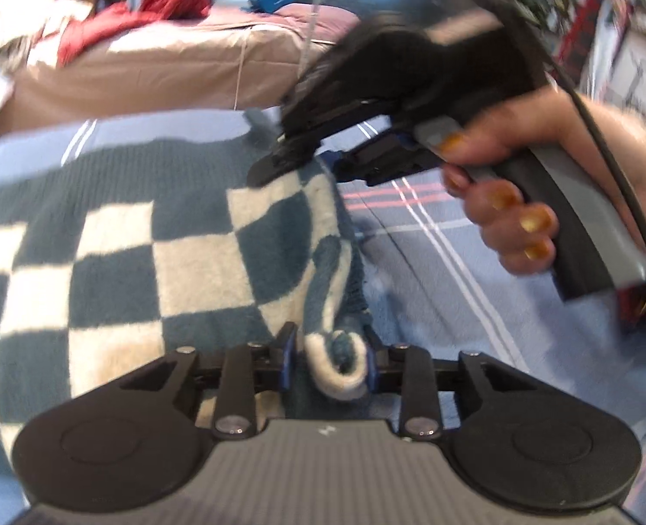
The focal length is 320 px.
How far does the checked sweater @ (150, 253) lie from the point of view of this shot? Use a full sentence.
In camera coordinates, the checked sweater @ (150, 253) has a depth of 17.2 cm.
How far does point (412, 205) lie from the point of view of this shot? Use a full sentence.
In camera coordinates, point (412, 205) has a depth of 27.0 cm.
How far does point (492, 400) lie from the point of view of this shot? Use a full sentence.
In camera coordinates, point (492, 400) has a depth of 6.5 cm.
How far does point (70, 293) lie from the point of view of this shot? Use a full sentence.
In camera coordinates, point (70, 293) has a depth of 14.0 cm.
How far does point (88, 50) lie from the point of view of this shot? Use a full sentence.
In camera coordinates, point (88, 50) has a depth of 55.9 cm.
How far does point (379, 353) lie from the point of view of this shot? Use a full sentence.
In camera coordinates, point (379, 353) has a depth of 10.9 cm.
